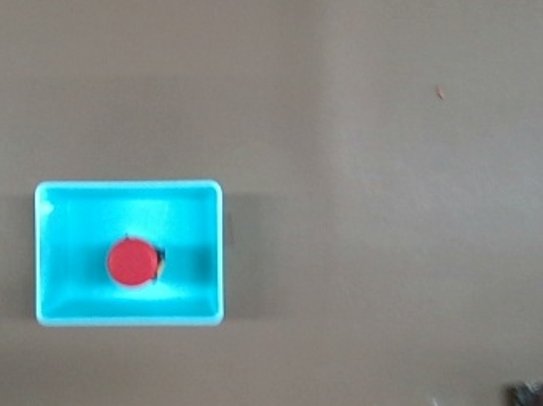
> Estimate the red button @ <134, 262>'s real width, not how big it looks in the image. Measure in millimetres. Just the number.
41
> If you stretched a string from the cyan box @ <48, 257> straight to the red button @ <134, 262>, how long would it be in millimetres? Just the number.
79
